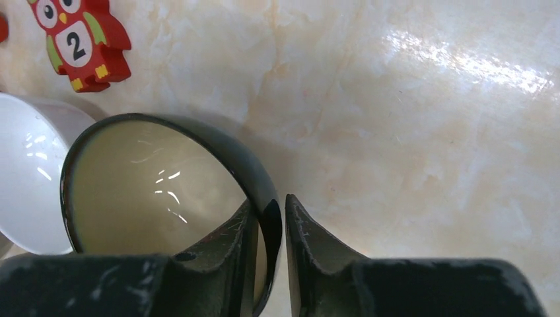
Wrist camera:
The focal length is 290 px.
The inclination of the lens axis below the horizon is 67 deg.
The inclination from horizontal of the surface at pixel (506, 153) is 0 deg.
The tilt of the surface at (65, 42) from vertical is 90 deg.
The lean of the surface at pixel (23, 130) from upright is 24 deg.
